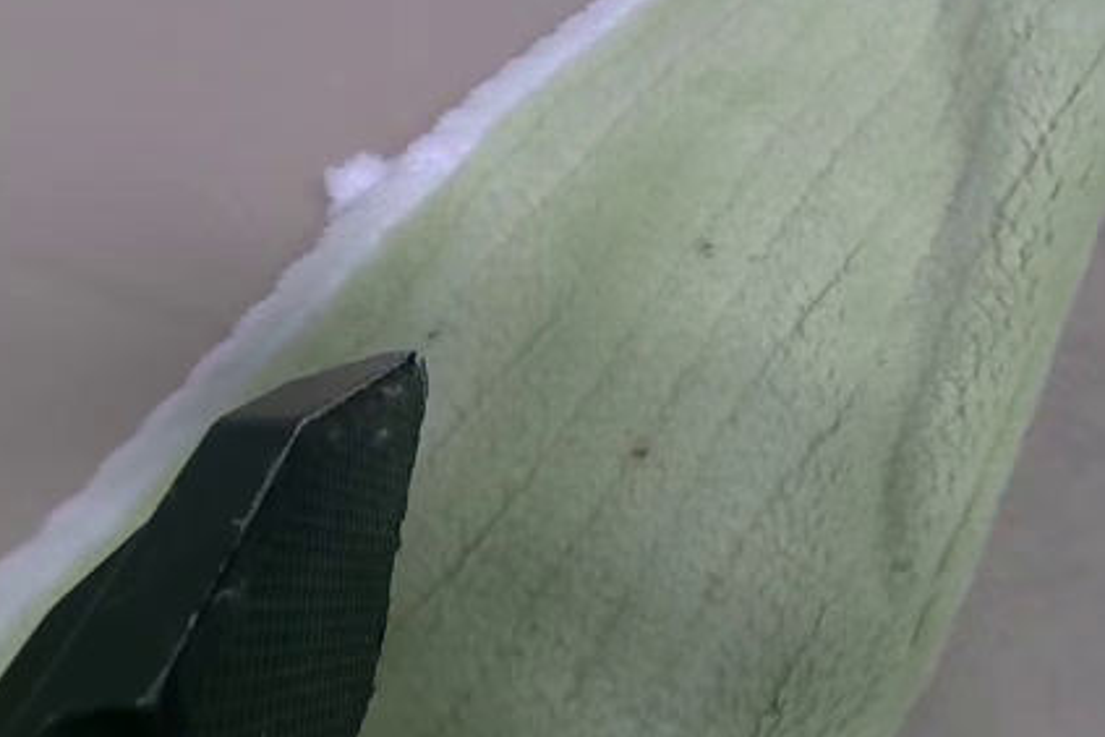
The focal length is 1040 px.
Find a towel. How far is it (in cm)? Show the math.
Position in the image: (735, 265)
Endpoints: (354, 165), (919, 685)
Apparent size = sqrt((919 - 354)^2 + (685 - 165)^2) = 768 px
Physical size ≈ 12.2 cm
Depth = focal length * physical size / apparent size = 1040 * 12.2 / 768 = 16.5 cm
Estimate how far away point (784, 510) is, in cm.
15.0
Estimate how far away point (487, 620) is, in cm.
13.4
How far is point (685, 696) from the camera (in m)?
0.132
